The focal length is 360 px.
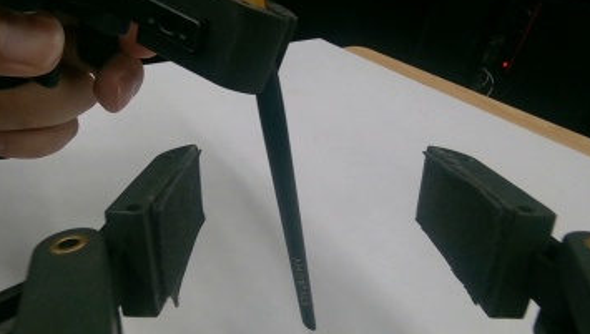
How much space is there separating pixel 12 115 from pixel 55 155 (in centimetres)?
14.8

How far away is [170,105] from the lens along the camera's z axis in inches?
13.68

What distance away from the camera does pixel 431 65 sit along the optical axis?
139.0 centimetres

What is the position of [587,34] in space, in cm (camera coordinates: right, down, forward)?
(107.7, -49.1, 136.0)

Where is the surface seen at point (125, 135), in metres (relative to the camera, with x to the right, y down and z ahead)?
(-0.143, -0.027, 0.298)

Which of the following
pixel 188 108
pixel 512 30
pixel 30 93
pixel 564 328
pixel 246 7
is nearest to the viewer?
pixel 564 328

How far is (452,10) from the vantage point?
49.99 inches

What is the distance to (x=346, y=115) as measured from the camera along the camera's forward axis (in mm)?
368

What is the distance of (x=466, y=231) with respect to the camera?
0.087 meters

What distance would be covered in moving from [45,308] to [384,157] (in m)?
0.286

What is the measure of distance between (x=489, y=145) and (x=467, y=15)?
3.816 ft

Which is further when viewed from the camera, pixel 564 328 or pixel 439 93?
pixel 439 93

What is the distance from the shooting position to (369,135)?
0.339 metres

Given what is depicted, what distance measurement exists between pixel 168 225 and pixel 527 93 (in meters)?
1.898

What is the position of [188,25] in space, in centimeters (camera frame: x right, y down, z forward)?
(-2.8, -3.7, 9.3)

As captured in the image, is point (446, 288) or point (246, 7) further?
point (446, 288)

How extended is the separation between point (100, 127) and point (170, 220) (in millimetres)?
273

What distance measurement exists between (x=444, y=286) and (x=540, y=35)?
5.911ft

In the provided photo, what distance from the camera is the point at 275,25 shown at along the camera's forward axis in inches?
3.75

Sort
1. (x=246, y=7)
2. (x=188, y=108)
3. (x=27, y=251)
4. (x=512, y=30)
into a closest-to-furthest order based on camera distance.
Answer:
1. (x=246, y=7)
2. (x=27, y=251)
3. (x=188, y=108)
4. (x=512, y=30)

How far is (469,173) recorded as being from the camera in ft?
0.294

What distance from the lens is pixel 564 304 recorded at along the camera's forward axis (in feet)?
0.221

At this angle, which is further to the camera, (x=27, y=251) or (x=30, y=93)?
(x=27, y=251)
